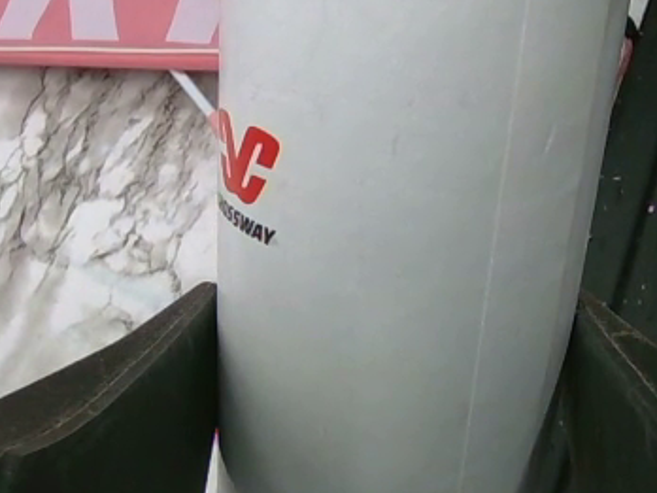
Operator: how far away is point [201, 365] from the camera in this shot
A: 0.7 inches
B: 5.0 inches
C: 2.7 inches
D: 1.4 inches
Robot: B
Operator: Pick the farther one: point [142, 53] or point [523, 289].
A: point [523, 289]
B: point [142, 53]
Robot: B
Operator: checking depth order, point [614, 335] or point [501, 93] nearer the camera?
A: point [501, 93]
B: point [614, 335]
Robot: A
Operator: How far does the camera sit from point [465, 61]?
A: 1.6 inches
B: 2.4 inches
C: 3.5 inches
Robot: C
Operator: Please determine how far apart point [501, 93] and point [523, 289] are.
A: 1.2 inches
B: 0.3 inches
C: 0.2 inches
D: 0.6 inches
Robot: A
Operator: Quick one: depth of point [308, 25]?
A: 1.0 inches
B: 3.7 inches
C: 1.9 inches
Robot: B
Operator: What is the distance between point [614, 335] and point [201, 365], measured point to point?
A: 2.7 inches
B: 4.5 inches
C: 7.8 inches
Robot: A
